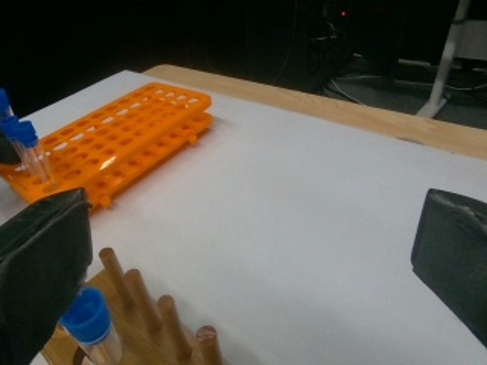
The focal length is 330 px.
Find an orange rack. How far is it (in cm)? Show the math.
Location: (107, 148)
Edges: (24, 199), (210, 100)
Apparent size = √((210 - 24)² + (199 - 100)²) = 211 px
Real size ≈ 23.8 cm
Depth = focal length × real size / apparent size = 330 × 23.8 / 211 = 37.2 cm
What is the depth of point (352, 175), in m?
0.34
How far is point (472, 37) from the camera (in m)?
1.34
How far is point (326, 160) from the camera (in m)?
0.37
